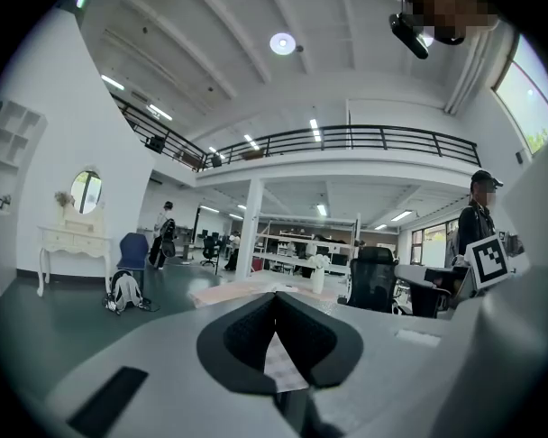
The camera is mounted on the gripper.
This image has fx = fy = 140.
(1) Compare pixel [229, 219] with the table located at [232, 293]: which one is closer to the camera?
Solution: Pretty sure it's the table located at [232, 293].
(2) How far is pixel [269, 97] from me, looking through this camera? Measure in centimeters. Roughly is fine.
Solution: Approximately 376 cm.
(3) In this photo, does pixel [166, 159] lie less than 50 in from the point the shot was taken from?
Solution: no
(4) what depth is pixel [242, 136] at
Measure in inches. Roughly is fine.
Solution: Somewhere near 255 in.
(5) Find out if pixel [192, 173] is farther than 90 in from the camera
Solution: yes
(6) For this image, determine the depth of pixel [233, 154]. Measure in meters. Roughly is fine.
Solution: Somewhere near 4.00 m.
